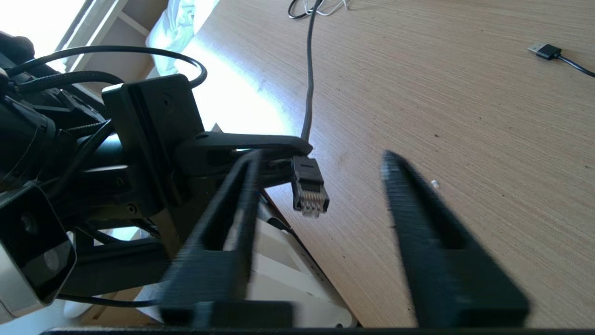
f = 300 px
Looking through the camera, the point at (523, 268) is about 10.6 inches away.
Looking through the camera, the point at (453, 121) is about 14.2 inches away.
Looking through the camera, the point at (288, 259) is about 16.2 inches away.
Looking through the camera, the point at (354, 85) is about 19.6 inches away.
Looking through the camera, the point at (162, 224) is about 6.8 inches away.
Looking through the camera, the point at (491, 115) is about 13.3 inches away.
